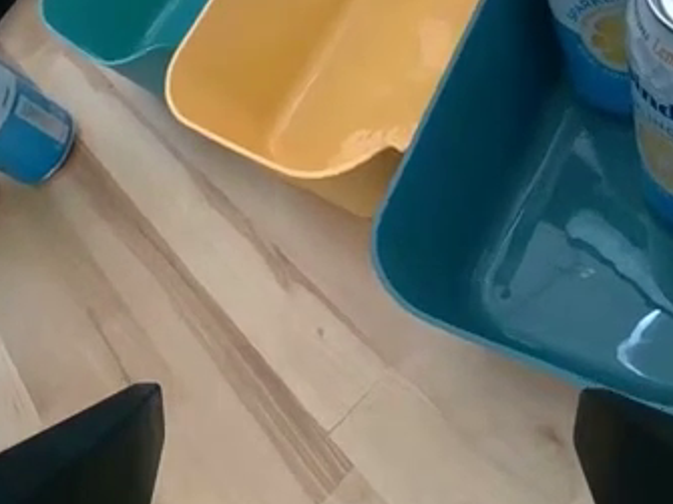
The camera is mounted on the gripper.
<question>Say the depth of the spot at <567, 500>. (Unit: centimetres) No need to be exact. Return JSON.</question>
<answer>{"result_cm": 26}</answer>
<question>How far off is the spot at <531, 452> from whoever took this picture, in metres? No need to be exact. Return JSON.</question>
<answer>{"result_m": 0.27}</answer>
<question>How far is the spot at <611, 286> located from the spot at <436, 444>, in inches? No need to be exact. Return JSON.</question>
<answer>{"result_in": 4}</answer>
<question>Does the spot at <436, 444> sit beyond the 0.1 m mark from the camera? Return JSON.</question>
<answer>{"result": true}</answer>
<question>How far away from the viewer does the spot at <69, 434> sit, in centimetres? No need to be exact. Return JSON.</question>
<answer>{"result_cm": 8}</answer>
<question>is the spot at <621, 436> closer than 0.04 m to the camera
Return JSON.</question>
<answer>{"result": false}</answer>
